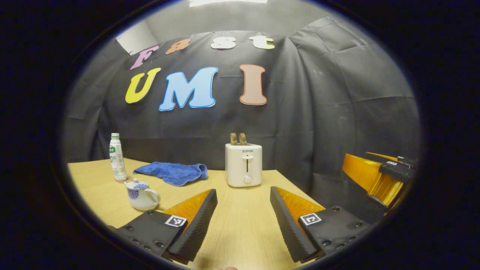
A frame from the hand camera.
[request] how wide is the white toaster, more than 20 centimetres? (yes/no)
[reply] No
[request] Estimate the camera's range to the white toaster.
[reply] 40.0 centimetres
